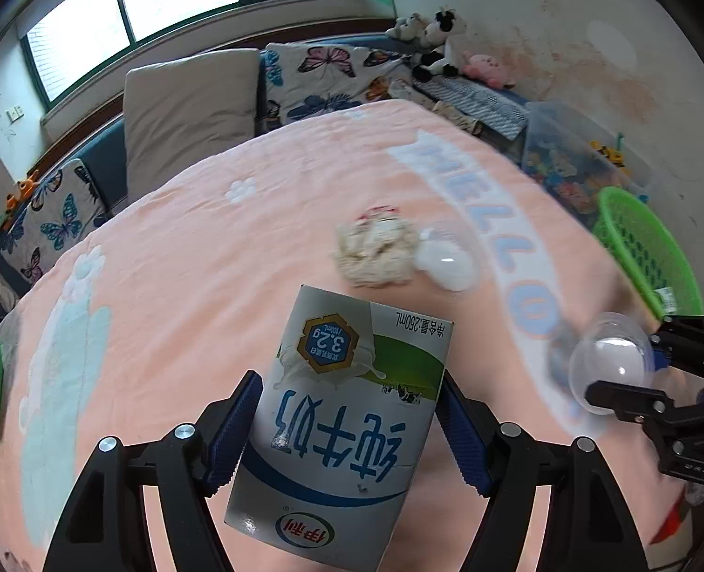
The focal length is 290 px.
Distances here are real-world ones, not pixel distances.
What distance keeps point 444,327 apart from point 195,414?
0.178 m

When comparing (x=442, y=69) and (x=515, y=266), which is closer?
(x=515, y=266)

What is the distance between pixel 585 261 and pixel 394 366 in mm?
260

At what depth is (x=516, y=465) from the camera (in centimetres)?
5.6

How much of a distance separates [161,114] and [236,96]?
26.5cm

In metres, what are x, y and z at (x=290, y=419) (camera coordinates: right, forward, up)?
(-0.022, 0.092, -0.047)

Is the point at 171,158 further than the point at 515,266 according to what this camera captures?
Yes

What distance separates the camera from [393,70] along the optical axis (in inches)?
35.36

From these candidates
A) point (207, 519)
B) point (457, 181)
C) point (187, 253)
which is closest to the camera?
point (207, 519)

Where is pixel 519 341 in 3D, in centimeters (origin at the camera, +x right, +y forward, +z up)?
(12.6, 18.6, -4.0)

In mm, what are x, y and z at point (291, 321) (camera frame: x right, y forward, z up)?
(-23, 109, -14)

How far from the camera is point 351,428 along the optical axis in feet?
0.295

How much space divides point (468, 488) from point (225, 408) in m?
0.150

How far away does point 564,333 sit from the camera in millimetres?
185

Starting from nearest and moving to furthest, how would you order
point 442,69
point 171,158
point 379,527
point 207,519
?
point 207,519 < point 379,527 < point 171,158 < point 442,69

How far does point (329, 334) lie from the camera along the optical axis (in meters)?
0.106

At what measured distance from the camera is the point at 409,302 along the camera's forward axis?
0.687 ft

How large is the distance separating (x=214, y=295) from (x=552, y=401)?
281mm

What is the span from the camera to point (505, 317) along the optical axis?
198 millimetres

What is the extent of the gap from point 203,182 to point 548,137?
87.3cm

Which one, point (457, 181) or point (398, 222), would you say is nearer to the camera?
point (398, 222)

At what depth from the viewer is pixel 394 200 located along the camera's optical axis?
10.75 inches

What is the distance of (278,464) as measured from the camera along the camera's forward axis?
0.277 feet
